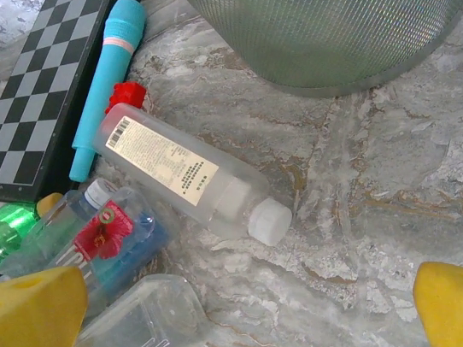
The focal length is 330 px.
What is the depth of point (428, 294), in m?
0.09
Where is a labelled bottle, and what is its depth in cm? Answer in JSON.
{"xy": [205, 182], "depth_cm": 24.0}
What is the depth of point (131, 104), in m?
0.38
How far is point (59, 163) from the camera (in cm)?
37.0
